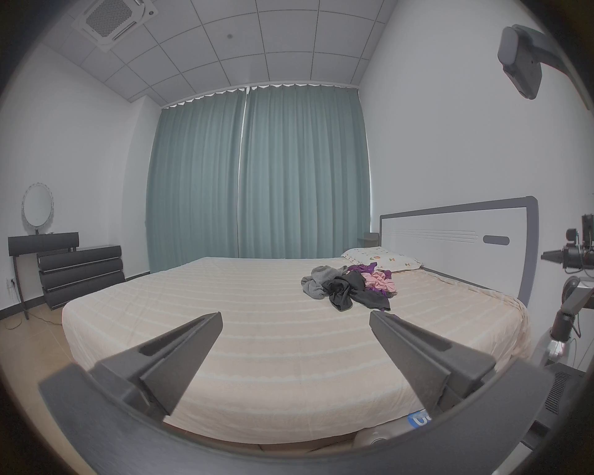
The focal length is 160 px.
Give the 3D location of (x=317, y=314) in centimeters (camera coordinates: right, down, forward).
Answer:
(7.8, 28.6, 55.4)

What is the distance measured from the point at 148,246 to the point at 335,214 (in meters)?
2.90

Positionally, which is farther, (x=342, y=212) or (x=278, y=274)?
(x=342, y=212)

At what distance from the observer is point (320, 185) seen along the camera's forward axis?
1932mm

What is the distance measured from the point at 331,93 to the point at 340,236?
2137mm

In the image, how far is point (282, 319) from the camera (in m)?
0.52

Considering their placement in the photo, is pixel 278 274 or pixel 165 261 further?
pixel 165 261

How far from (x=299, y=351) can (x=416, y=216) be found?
1.25 m

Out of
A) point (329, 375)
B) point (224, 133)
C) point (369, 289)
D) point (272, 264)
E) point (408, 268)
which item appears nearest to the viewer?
point (329, 375)

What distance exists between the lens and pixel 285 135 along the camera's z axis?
188.2 cm

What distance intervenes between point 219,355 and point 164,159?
286.5 centimetres

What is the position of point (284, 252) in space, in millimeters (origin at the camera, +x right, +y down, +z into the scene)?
(-140, 183, 1979)

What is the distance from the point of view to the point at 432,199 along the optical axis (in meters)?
0.90

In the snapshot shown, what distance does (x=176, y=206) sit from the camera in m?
1.94

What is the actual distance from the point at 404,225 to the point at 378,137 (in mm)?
1129

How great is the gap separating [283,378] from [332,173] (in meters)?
2.06

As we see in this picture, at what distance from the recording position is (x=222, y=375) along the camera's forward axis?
0.27m

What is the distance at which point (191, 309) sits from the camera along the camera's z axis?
53.4 cm

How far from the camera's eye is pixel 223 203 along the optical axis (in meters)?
1.94

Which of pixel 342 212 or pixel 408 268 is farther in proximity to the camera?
pixel 342 212

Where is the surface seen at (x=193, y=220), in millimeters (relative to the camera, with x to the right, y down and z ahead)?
(-1403, -230, 1954)

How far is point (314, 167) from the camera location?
75.38 inches

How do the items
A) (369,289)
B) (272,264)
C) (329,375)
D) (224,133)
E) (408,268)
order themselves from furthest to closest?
(224,133)
(272,264)
(408,268)
(369,289)
(329,375)
